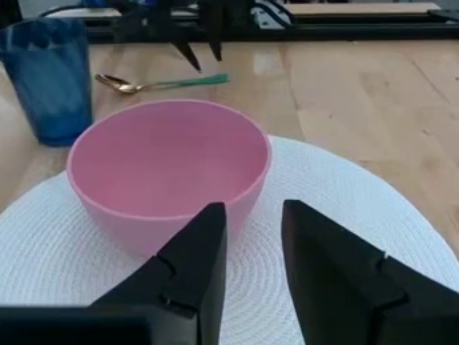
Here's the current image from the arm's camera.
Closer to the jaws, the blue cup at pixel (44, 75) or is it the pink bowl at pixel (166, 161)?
The pink bowl.
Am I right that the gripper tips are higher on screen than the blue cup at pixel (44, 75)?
No.
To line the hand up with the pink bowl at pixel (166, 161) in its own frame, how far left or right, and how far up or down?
5.1 cm to the left, 9.8 cm down.
